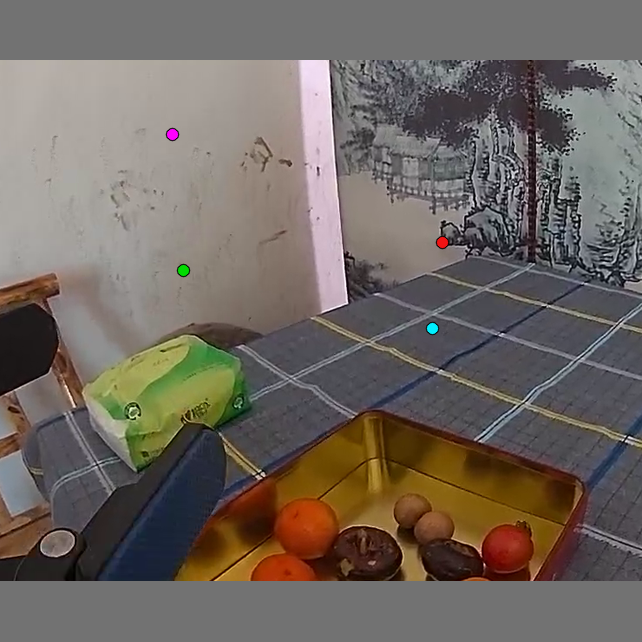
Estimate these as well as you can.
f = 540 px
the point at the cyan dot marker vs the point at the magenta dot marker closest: the point at the cyan dot marker
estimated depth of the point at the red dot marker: 1.009 m
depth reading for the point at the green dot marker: 1.118 m
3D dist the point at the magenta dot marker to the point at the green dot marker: 0.283 m
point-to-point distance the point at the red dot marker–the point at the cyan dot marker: 0.432 m
